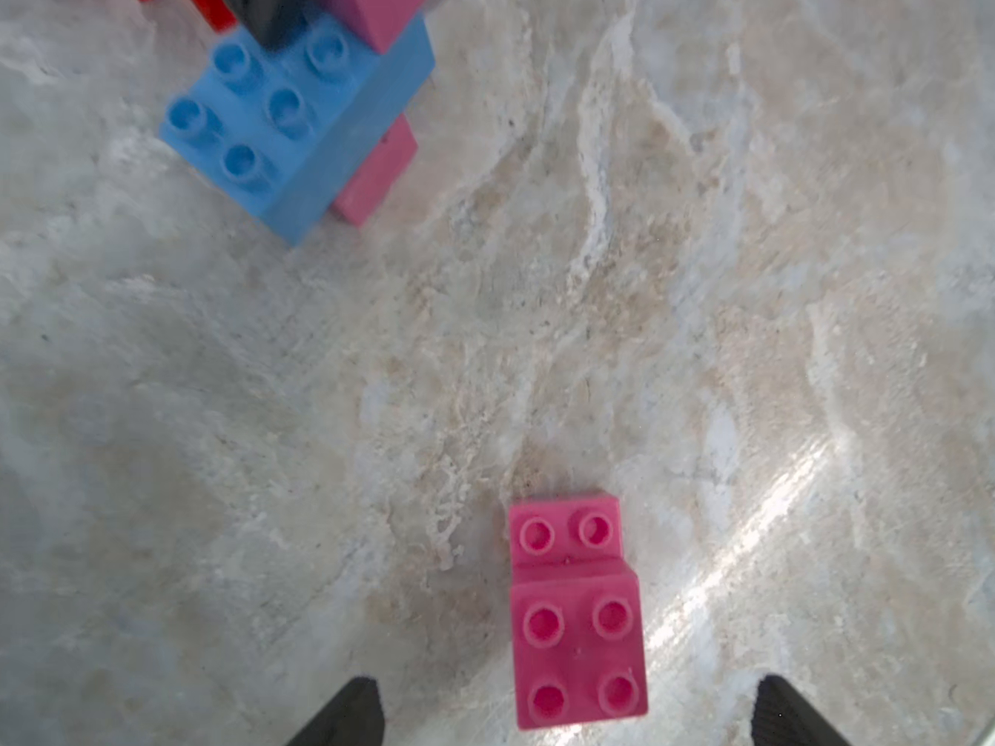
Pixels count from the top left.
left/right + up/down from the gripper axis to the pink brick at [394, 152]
2.1 in left; 3.4 in up.
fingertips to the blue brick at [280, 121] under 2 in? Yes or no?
No.
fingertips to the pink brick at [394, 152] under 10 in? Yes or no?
Yes.
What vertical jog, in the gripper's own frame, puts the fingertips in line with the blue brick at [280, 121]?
3.6 in up.
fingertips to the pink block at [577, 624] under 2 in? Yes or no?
Yes.
